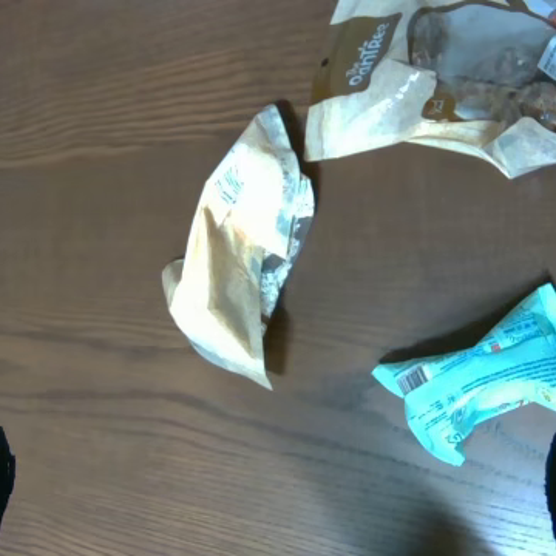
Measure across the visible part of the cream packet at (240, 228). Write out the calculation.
Real size ≈ 20.7 cm
Edge pixels: (209, 359), (271, 104)
Size in pixels = √((271 - 209)² + (359 - 104)²) = 262 px
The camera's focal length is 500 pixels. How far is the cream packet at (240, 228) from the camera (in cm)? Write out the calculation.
Depth = focal length × real size / size in pixels = 500 × 20.7 / 262 = 39.5 cm
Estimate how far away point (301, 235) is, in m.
0.403
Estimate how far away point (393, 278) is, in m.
0.373
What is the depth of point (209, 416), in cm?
44.2
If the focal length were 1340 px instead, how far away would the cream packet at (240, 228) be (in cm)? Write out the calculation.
Depth = focal length × real size / size in pixels = 1340 × 20.7 / 262 = 105.9 cm
